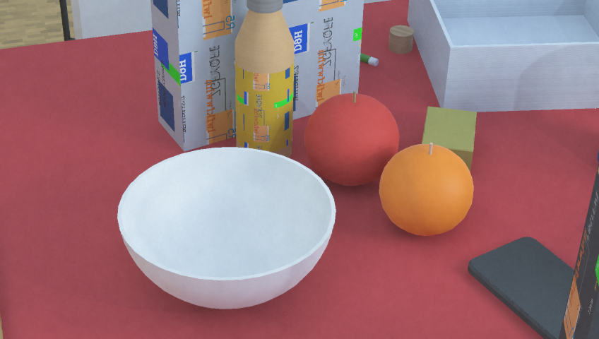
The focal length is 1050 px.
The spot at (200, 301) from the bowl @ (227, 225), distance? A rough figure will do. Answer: 0.12 metres
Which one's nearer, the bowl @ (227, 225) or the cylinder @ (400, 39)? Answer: the bowl
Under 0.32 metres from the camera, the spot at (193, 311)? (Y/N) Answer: N
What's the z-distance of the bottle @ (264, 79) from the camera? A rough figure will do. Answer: 0.88 metres
